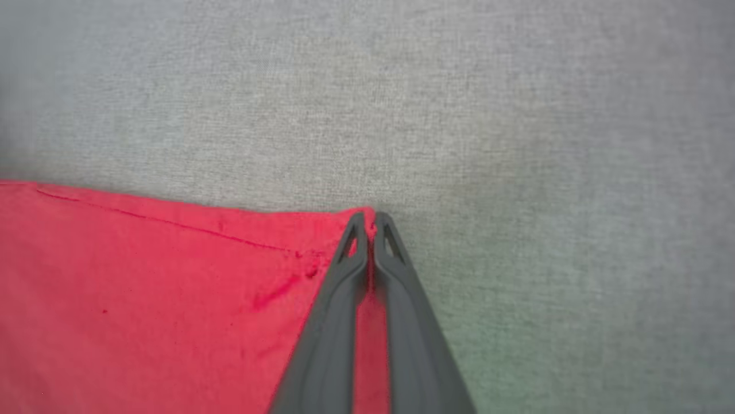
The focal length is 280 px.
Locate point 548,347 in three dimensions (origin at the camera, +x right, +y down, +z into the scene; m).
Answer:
(0.068, 0.054, 0.102)

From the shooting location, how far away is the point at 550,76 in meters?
0.118

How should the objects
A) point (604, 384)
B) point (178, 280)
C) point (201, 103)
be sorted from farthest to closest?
point (201, 103) → point (178, 280) → point (604, 384)

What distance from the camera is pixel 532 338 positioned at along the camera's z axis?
103 mm

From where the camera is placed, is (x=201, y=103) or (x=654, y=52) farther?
(x=201, y=103)

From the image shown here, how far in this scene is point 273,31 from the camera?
0.151 metres

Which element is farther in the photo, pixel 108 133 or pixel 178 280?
pixel 108 133

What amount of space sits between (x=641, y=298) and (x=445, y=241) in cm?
7.4

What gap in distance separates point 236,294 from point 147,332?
0.163ft

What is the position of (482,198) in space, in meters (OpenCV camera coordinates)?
(0.048, -0.002, 0.114)

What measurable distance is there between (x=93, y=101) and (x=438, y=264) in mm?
227

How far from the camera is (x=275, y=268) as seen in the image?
0.390 feet

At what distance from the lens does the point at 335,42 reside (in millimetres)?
142

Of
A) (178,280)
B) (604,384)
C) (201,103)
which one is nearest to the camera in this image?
(604,384)

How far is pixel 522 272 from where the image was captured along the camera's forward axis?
0.107 meters

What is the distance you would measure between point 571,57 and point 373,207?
0.354ft

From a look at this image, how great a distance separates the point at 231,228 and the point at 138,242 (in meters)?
0.052

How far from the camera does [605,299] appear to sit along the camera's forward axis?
0.101 metres

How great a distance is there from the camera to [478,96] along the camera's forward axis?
12.2 centimetres

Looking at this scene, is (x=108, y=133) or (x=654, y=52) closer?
(x=654, y=52)

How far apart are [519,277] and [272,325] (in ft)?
0.330

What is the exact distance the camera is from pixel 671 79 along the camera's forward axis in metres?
0.109

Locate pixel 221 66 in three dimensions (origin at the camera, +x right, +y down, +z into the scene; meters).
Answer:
(-0.079, -0.076, 0.152)
